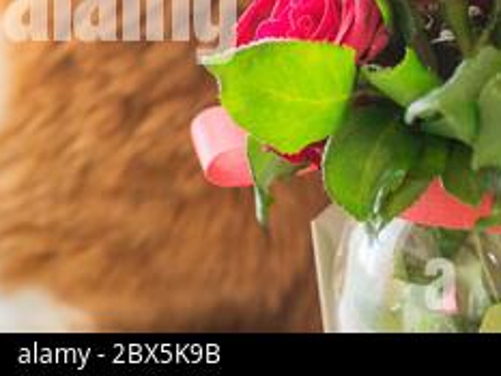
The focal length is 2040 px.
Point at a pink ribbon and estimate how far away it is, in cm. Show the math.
Position in the image: (220, 149)
Opposite edges: (205, 110), (237, 185)
Span in the image = √((237 − 205)² + (185 − 110)²) = 82 px
True span ≈ 3.1 cm
Distance = focal length × true span ÷ span in the image = 2040 × 3.1 ÷ 82 = 77.1 cm
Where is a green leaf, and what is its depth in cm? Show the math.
Position in the image: (287, 89)
Opposite edges: (220, 84), (351, 93)
Span in the image = √((351 − 220)² + (93 − 84)²) = 131 px
True span ≈ 4.6 cm
Distance = focal length × true span ÷ span in the image = 2040 × 4.6 ÷ 131 = 71.6 cm
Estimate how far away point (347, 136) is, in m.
0.715
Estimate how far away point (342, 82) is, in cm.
71.2
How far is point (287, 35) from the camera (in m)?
0.732
